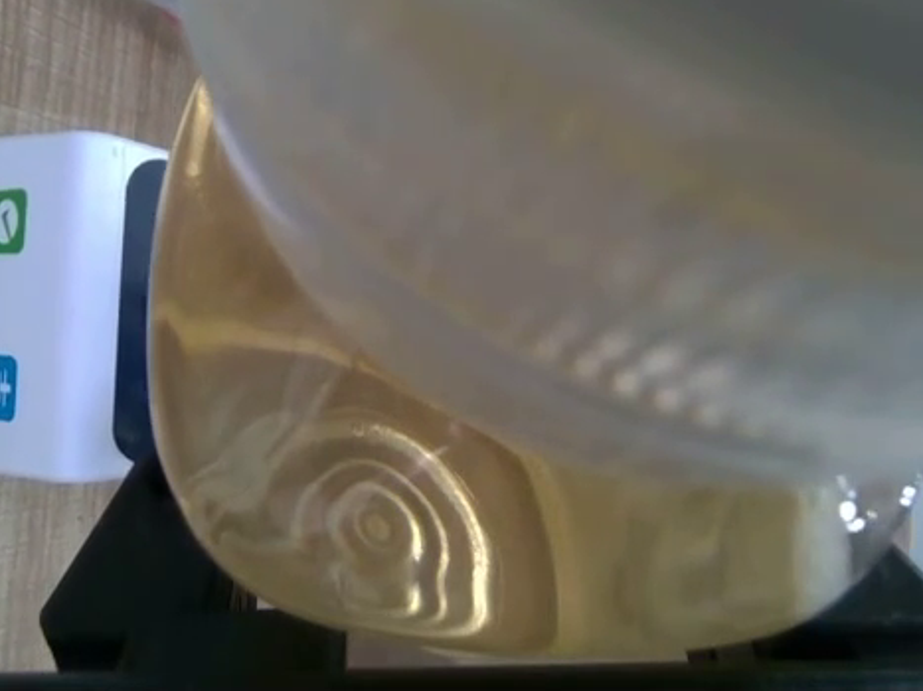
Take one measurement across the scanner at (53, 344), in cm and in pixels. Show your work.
Real size ≈ 9.0 cm
Edges: (48, 480), (62, 132)
Apparent size = √((62 - 48)² + (480 - 132)²) = 348 px
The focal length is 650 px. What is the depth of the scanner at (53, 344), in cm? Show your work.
Distance from the camera = focal length · real size / apparent size = 650 · 9.0 / 348 = 16.8 cm
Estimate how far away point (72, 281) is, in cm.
16.6
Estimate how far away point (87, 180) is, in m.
0.167
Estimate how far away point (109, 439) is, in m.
0.169
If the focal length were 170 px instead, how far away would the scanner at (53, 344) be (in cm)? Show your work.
Distance from the camera = focal length · real size / apparent size = 170 · 9.0 / 348 = 4.4 cm
